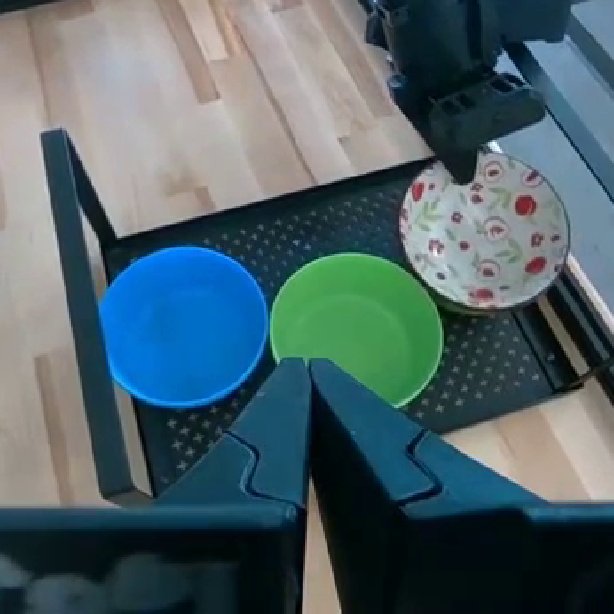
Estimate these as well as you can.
To grasp the floral bowl, the gripper must open about 116 millimeters.
The distance between the camera and the floral bowl comes out to 439 millimeters.
